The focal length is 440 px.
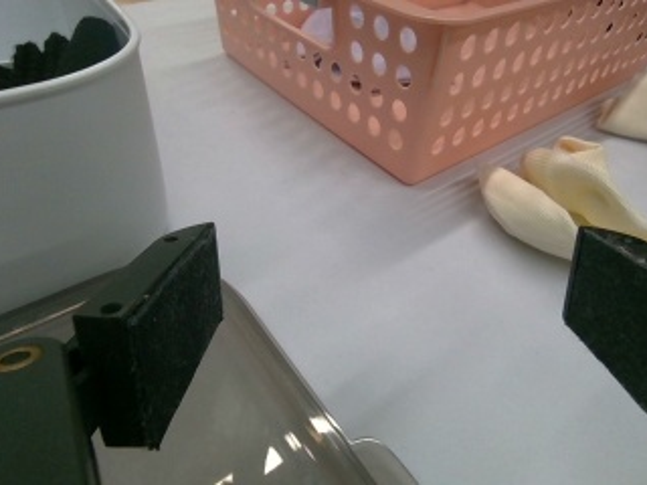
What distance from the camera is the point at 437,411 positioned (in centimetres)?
13.7

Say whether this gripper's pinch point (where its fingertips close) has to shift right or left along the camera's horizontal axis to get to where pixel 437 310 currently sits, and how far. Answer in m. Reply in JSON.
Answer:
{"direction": "right", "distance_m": 0.027}

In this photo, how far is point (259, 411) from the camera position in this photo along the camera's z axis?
13.3 cm

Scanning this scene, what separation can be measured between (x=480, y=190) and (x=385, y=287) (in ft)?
0.273

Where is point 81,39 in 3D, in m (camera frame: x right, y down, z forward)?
(-0.083, -0.070, 0.155)

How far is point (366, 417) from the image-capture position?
0.444 ft

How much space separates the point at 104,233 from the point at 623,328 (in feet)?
0.497

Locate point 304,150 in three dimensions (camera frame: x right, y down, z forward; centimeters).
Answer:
(-1.0, -4.9, 23.6)

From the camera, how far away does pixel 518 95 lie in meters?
0.222

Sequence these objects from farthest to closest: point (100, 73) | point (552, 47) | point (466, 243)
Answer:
point (552, 47)
point (466, 243)
point (100, 73)

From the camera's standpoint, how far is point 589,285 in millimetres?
85

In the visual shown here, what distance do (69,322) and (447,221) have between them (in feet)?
0.509

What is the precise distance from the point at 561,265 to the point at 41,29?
0.924 ft

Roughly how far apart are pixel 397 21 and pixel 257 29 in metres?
0.122

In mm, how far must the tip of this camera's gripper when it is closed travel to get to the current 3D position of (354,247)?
76

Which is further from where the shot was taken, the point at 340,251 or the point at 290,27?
the point at 290,27

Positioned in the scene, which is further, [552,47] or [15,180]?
[552,47]

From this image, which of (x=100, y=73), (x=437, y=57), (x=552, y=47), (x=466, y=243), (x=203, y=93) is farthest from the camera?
(x=203, y=93)

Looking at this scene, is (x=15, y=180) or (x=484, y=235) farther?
(x=484, y=235)

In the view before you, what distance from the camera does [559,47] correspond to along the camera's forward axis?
0.216m

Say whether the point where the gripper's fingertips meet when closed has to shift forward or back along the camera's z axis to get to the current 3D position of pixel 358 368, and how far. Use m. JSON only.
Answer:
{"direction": "forward", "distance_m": 0.036}

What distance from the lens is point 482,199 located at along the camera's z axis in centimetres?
21.3

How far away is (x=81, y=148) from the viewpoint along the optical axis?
0.426ft

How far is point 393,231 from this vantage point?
19.5 centimetres

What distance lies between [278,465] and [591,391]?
0.347 ft

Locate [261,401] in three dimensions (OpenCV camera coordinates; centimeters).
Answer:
(-1.9, 4.8, 13.5)

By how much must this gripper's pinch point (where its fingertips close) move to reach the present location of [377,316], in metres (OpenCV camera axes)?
(0.003, 0.025, 0.051)
